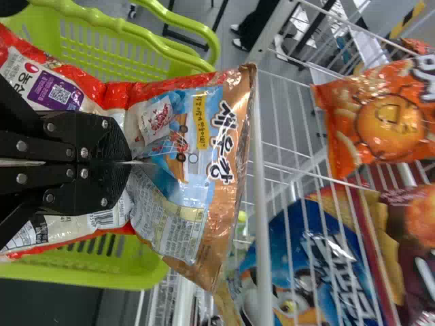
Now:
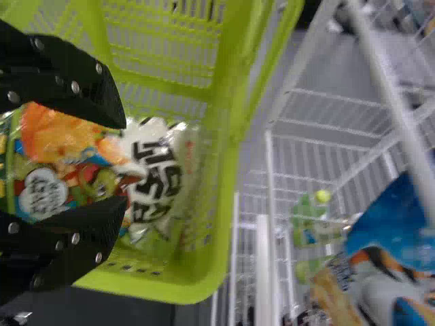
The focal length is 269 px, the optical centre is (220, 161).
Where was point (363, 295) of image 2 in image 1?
[244, 304]
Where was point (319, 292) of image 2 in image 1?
[218, 301]
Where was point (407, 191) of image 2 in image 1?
[279, 228]
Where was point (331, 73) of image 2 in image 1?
[274, 97]
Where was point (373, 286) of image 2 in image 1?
[250, 297]
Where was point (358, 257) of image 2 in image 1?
[245, 274]
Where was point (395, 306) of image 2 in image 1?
hidden
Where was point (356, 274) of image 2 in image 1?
[242, 287]
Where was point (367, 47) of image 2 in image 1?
[252, 127]
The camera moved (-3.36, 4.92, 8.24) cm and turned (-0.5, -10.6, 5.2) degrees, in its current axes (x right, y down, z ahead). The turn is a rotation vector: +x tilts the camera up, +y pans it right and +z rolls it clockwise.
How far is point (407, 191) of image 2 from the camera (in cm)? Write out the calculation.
Same point in image 1: (279, 228)
Lens distortion: small
With the camera's turn undone = (279, 228) rotated by (0.5, 10.6, -5.2) degrees = (340, 221)
Shift in x = 340 - 407 = -67 px
Pixels from centre = 340 - 220 = 120 px
Depth = (focal length · move right - pixels from centre · move ahead) / shift = (269 · (-3.36) - 120 · 8.24) / (-67) = (-903.84 - 988.8) / (-67) = -1892.64 / (-67) = 28.2 cm
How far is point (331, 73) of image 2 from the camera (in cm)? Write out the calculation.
Same point in image 1: (274, 97)
Lens distortion: small
With the camera's turn undone = (274, 97) rotated by (0.5, 10.6, -5.2) degrees = (322, 84)
Shift in y = 84 - 73 = 11 px
Pixels from centre = 84 - 161 = -77 px
Depth = (focal length · move down - pixels from centre · move ahead) / shift = (269 · 4.92 - (-77) · 8.24) / 11 = (1323.48 - (-634.48)) / 11 = 1957.96 / 11 = 178.0 cm
